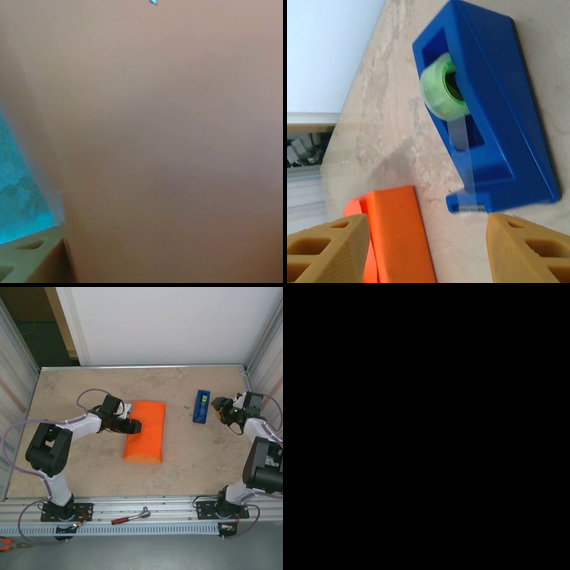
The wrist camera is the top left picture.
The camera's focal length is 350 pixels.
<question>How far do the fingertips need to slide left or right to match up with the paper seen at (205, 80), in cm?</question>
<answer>right: 0.3 cm</answer>
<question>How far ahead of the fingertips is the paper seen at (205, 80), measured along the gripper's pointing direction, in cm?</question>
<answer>2.3 cm</answer>
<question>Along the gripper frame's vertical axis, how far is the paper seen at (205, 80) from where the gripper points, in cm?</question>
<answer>up: 3.7 cm</answer>
